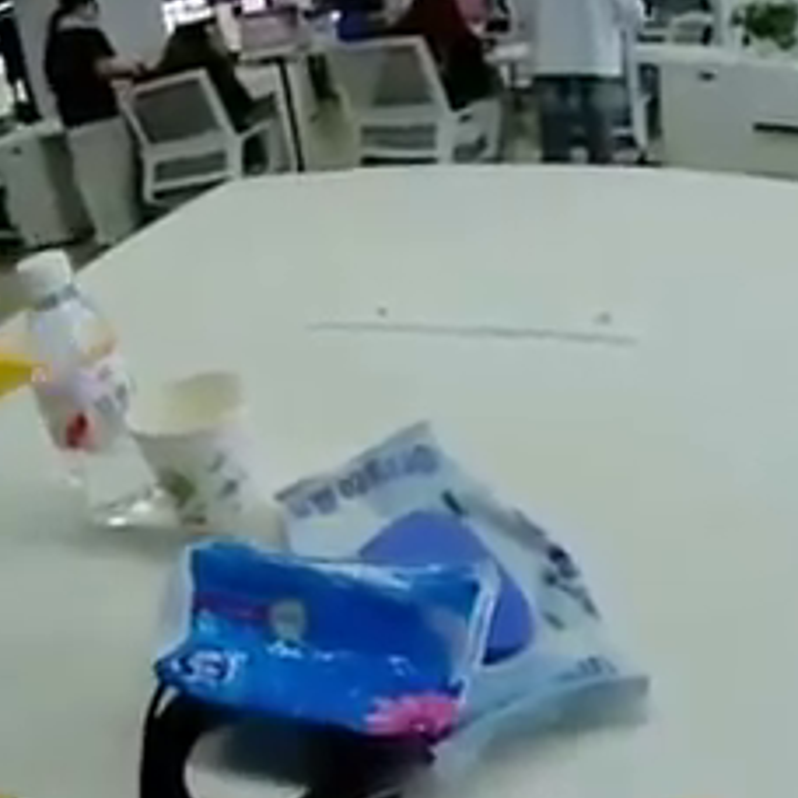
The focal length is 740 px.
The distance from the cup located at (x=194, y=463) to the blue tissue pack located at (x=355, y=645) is 14.9 centimeters.
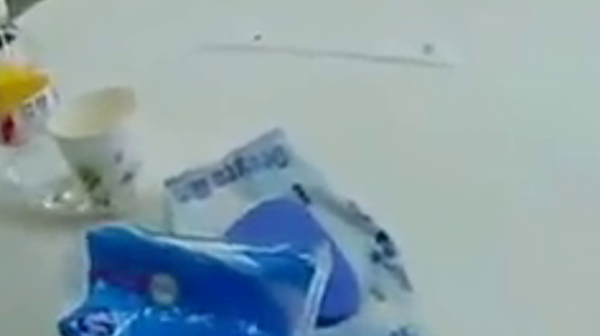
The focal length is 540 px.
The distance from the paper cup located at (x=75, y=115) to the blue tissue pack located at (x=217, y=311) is 20.1 centimeters.
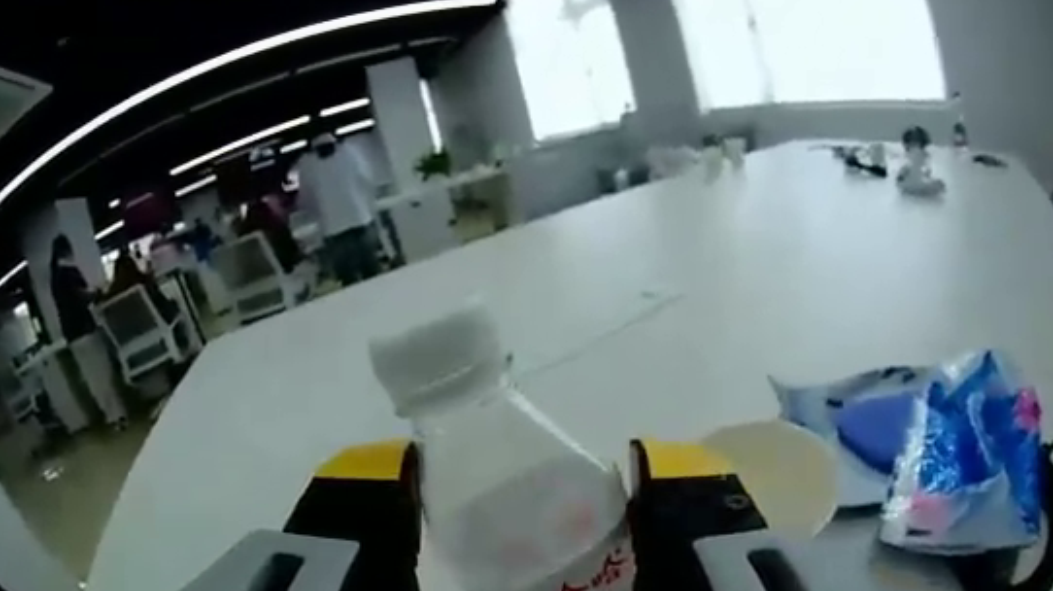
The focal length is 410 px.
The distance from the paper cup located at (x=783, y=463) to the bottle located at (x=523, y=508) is 11.6 centimeters.
